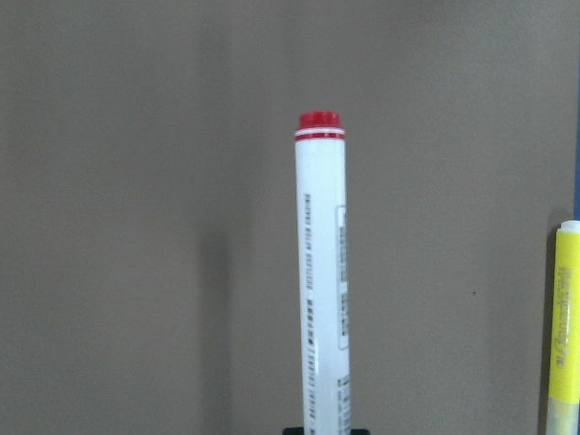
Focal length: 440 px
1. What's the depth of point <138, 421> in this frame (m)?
0.256 m.
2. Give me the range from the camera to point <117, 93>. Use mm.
247 mm.
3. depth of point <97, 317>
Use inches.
10.0 in.
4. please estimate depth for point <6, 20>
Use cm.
24.5 cm.
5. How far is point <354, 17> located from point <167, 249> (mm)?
166 mm.
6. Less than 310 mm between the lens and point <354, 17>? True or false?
True.
